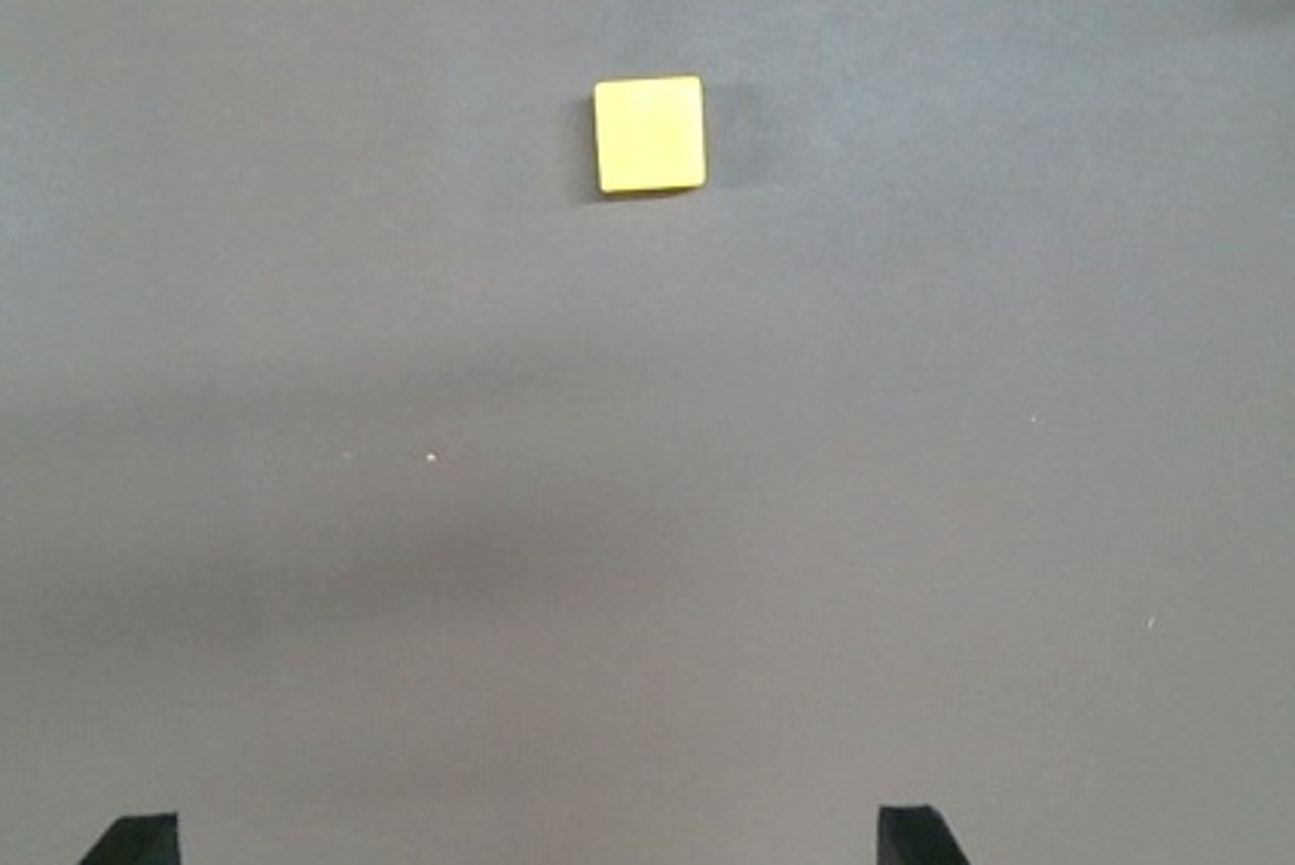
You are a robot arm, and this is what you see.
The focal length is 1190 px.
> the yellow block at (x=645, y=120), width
Roughly 50 mm.
